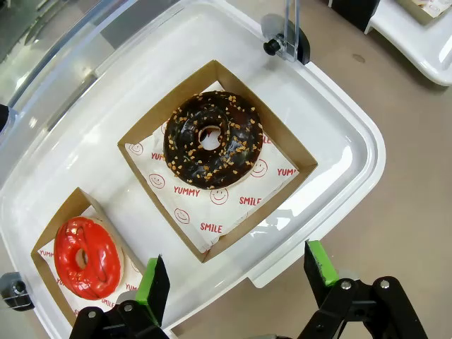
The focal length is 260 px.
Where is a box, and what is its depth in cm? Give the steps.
Pixel: (212, 72)
Edge pixels: (161, 100), (264, 218)
Apparent size = sqrt((264 - 161)^2 + (218 - 100)^2) = 157 px
True size ≈ 14.9 cm
Distance from the camera = focal length * true size / apparent size = 260 * 14.9 / 157 = 24.7 cm
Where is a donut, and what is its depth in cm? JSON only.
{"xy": [205, 169], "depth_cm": 21.2}
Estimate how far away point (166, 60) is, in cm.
27.9
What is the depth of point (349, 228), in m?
0.225
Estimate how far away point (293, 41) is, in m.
0.194
